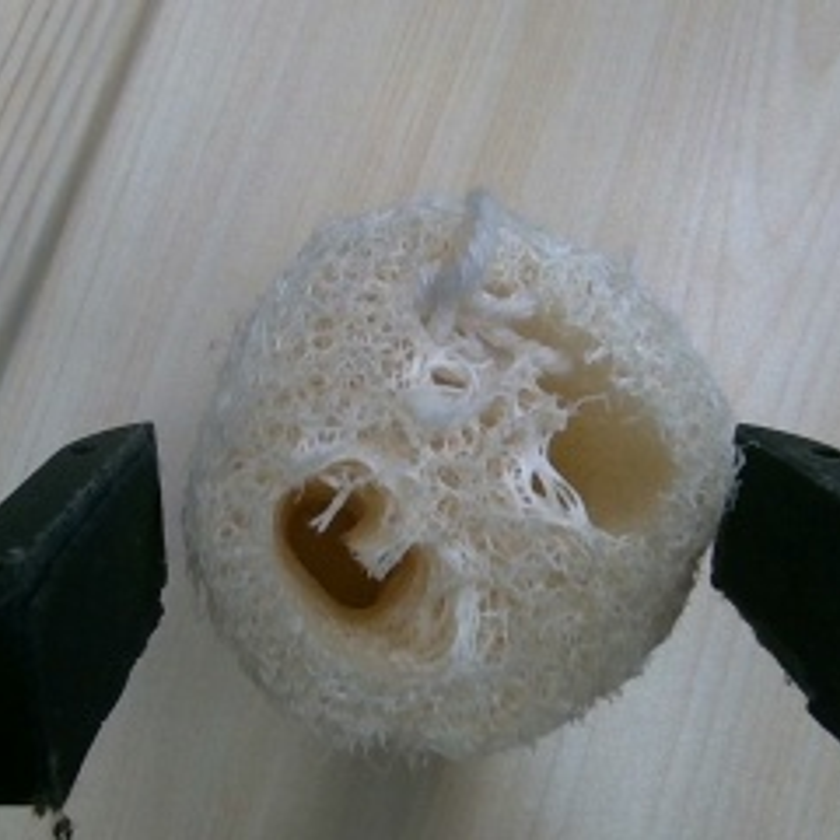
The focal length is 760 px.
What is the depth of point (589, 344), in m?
0.08
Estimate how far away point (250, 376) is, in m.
0.08
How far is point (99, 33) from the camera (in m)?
0.17
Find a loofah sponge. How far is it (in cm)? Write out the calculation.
Pixel: (463, 463)
Endpoints: (320, 729), (580, 248)
Span in pixels = √((580 - 320)² + (729 - 248)²) = 547 px
Real span ≈ 5.9 cm
Depth = focal length × real span / span in pixels = 760 × 5.9 / 547 = 8.2 cm
